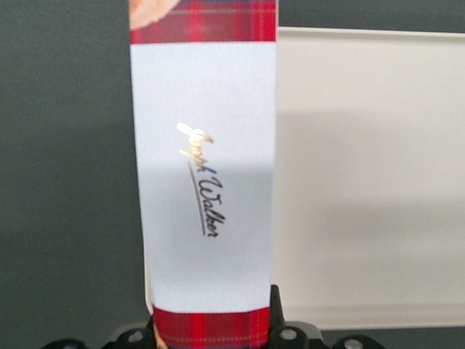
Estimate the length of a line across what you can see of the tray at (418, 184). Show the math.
True size ≈ 28.3 cm
Opposite edges: (413, 326), (419, 33)
Apparent size = √((419 − 413)² + (326 − 33)²) = 293 px
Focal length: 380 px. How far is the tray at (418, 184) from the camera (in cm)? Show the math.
Distance = focal length × true size ÷ apparent size = 380 × 28.3 ÷ 293 = 36.7 cm
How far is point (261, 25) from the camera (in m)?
0.10
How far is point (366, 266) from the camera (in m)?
0.37
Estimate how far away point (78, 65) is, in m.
0.32
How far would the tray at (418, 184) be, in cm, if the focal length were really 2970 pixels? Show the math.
Distance = focal length × true size ÷ apparent size = 2970 × 28.3 ÷ 293 = 286.9 cm
